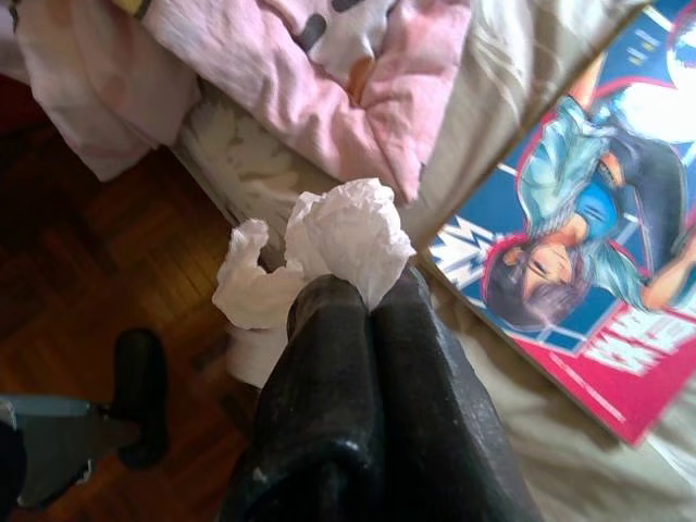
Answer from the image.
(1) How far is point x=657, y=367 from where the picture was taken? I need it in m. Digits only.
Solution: 0.233
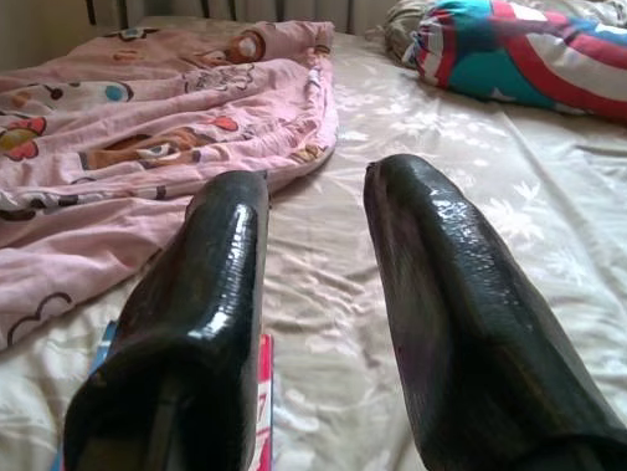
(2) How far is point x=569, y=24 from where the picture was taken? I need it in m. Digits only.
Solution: 1.008
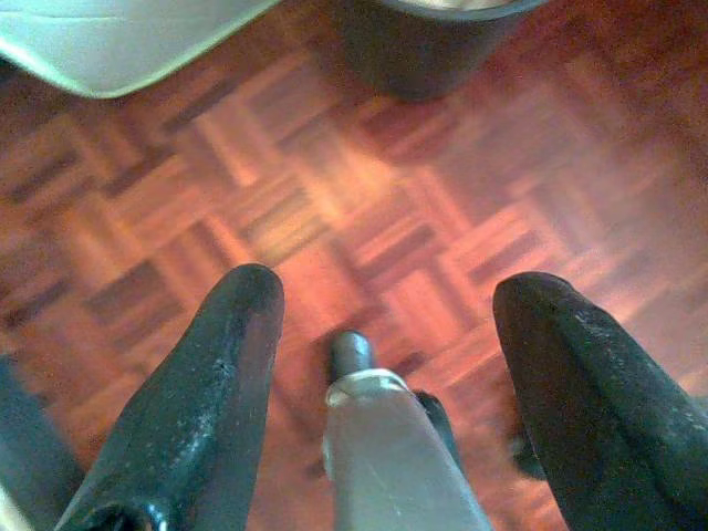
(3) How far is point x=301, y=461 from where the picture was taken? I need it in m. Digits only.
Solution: 0.691
